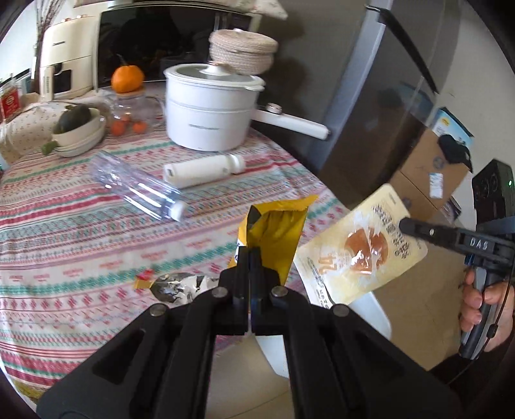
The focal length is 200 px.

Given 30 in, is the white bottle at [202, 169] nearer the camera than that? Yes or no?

Yes.

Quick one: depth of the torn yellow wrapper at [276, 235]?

5.1 in.

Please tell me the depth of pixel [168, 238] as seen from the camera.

11.2 in.

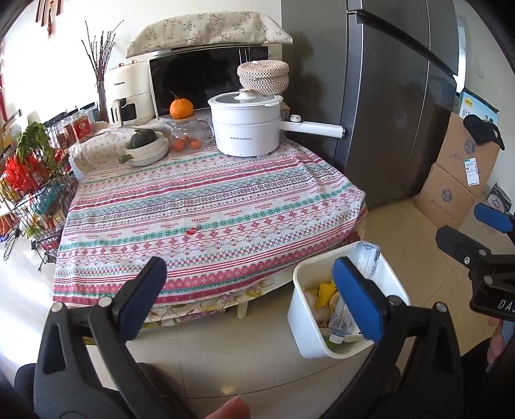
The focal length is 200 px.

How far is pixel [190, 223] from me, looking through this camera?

16.0 in.

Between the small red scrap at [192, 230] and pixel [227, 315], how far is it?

12.8 in.

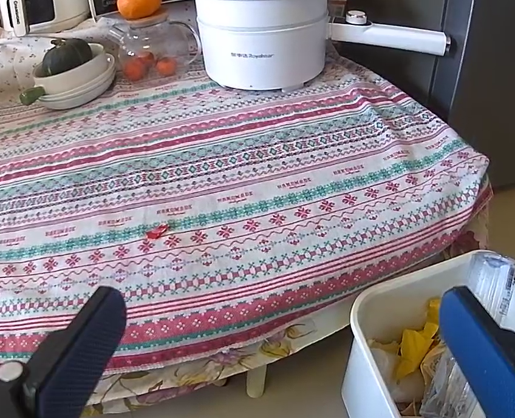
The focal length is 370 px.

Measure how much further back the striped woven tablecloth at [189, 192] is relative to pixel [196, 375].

3.5 in.

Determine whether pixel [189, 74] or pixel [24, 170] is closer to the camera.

Pixel [24, 170].

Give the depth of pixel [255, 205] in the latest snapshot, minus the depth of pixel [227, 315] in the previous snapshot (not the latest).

-4.7 in.

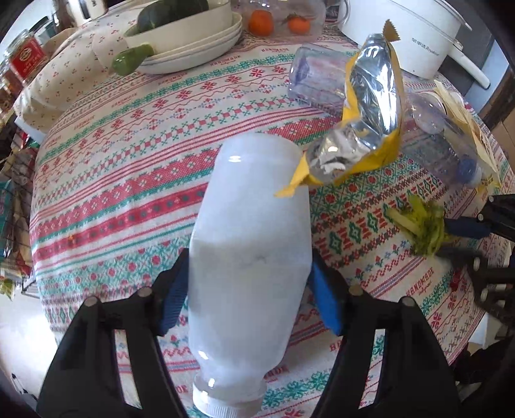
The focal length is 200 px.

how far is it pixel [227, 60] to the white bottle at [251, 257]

9.3 in.

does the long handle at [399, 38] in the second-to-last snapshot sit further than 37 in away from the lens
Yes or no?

No.

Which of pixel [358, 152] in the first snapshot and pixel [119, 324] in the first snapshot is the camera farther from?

Pixel [358, 152] in the first snapshot.

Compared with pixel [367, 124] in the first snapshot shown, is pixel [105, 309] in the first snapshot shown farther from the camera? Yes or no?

No.

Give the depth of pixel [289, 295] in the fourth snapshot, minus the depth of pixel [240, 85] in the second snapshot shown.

-22.3 in.

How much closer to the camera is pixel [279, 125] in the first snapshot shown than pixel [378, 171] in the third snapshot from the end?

7.5 in.

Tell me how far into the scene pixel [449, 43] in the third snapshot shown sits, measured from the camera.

19.9 in.

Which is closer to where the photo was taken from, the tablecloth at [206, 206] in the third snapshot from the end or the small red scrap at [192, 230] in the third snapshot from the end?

The small red scrap.

